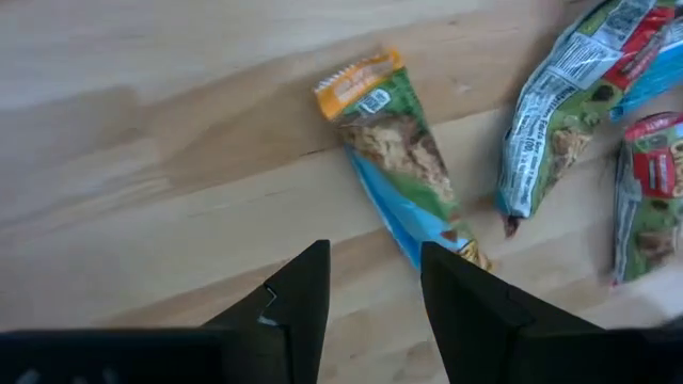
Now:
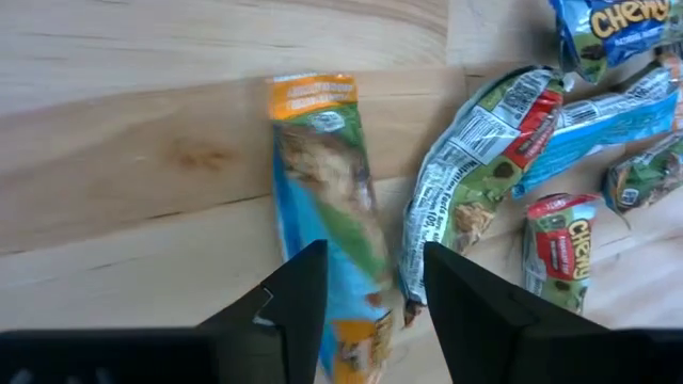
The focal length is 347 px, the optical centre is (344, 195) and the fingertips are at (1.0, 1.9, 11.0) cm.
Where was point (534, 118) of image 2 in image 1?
[639, 38]
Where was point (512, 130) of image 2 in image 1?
[615, 52]
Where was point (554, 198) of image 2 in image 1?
[656, 118]
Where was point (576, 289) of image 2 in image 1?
[675, 207]
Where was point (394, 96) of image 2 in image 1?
[492, 33]
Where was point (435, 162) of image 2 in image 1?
[533, 91]
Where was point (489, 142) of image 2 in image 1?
[589, 67]
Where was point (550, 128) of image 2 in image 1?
[657, 46]
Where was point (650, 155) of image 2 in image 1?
out of view
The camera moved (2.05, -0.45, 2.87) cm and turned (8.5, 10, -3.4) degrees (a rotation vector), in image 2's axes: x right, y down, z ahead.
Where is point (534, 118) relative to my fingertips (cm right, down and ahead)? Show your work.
In image 1: (639, 38)
Lens distortion: small
With the camera's turn undone = (639, 38) rotated by (-8.5, -10, 3.4) degrees = (543, 124)
Disparity in x = 543 - 534 = 9 px, too small to triangulate
Depth ≈ 13.5 cm
Right of the camera = (x - centre x) * depth / focal length = (534 - 344) * 13.5 / 347 = 7.4 cm
Down from the camera = (y - centre y) * depth / focal length = (118 - 195) * 13.5 / 347 = -3.0 cm
From the fingertips = (right, down, depth) - fingertips = (7.4, -3.0, 13.5) - (1.0, 1.9, 11.0) = (6.4, -4.9, 2.5) cm
Would the fingertips close on that exact spot? no
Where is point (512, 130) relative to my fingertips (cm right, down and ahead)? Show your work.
In image 1: (615, 52)
Lens distortion: small, but the shift is too small to rely on once the turn is undone
Depth ≈ 13.6 cm
Right of the camera = (x - centre x) * depth / focal length = (512 - 344) * 13.6 / 347 = 6.6 cm
Down from the camera = (y - centre y) * depth / focal length = (130 - 195) * 13.6 / 347 = -2.5 cm
From the fingertips = (right, down, depth) - fingertips = (6.6, -2.5, 13.6) - (1.0, 1.9, 11.0) = (5.6, -4.4, 2.6) cm
Would the fingertips close on that exact spot? no
